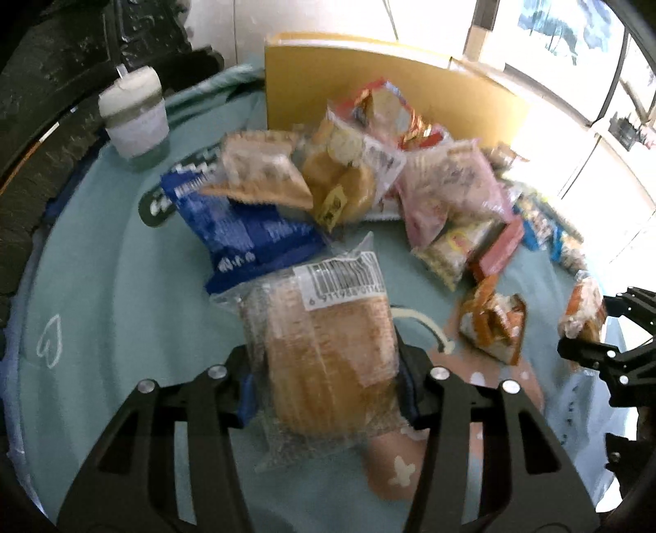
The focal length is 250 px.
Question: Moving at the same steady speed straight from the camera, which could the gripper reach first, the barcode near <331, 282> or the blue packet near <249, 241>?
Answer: the barcode

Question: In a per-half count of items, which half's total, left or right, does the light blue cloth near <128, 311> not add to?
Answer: right

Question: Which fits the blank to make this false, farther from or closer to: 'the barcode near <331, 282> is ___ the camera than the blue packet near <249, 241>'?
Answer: farther from

